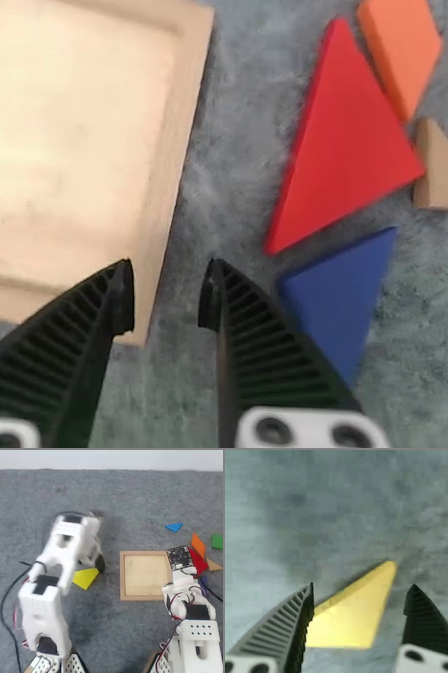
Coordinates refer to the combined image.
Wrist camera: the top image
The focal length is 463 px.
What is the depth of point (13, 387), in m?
0.083
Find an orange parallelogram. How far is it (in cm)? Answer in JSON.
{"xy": [400, 31], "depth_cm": 18.1}
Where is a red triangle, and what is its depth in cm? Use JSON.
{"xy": [341, 150], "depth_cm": 17.0}
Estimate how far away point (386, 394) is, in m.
0.171
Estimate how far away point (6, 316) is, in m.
0.148
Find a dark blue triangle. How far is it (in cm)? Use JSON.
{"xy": [336, 294], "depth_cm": 16.3}
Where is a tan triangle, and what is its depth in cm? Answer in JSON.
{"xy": [445, 174], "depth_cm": 17.5}
